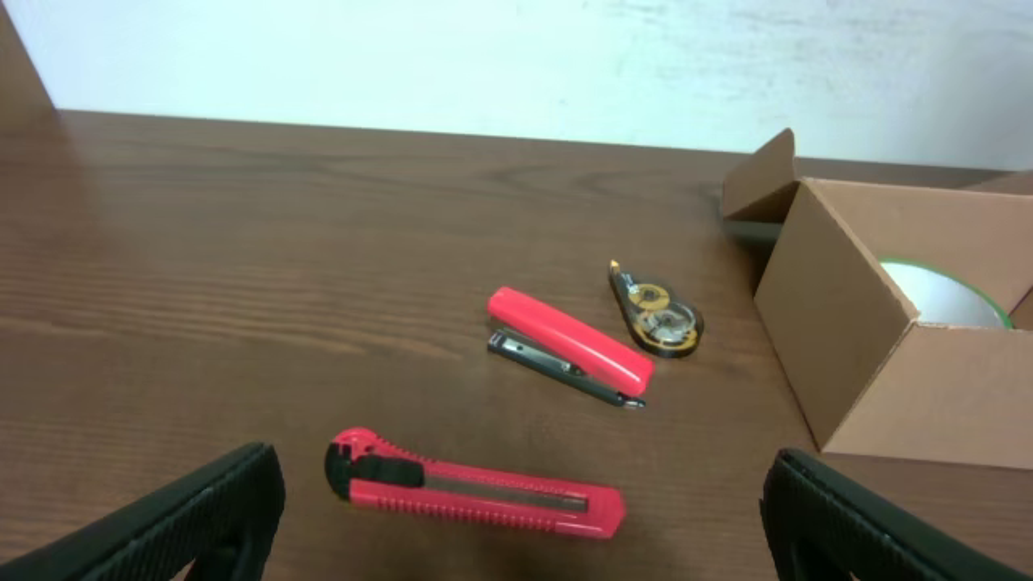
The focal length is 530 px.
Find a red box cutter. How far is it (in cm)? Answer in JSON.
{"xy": [381, 476], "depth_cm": 24.6}
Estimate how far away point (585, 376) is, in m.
0.303
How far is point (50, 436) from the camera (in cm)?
26.7
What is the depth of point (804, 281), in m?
0.316
